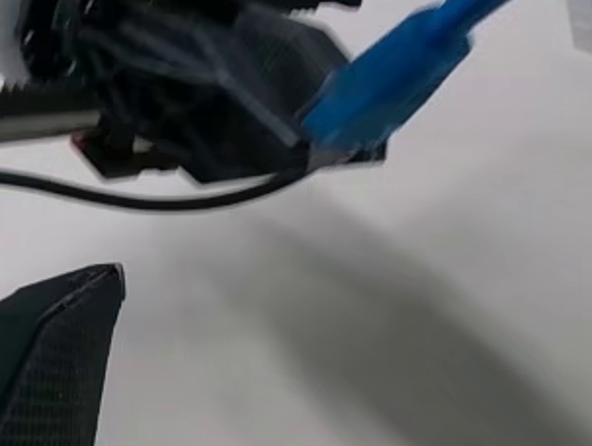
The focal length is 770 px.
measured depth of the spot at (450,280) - 28.4 cm
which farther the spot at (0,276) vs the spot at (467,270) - the spot at (0,276)
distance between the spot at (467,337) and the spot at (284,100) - 15.2 cm
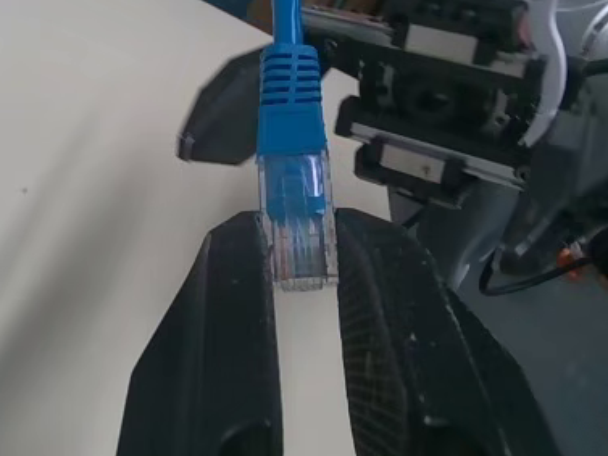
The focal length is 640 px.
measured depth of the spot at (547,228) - 14.9 cm
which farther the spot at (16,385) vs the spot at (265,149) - the spot at (16,385)
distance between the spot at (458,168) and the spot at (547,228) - 5.2 cm
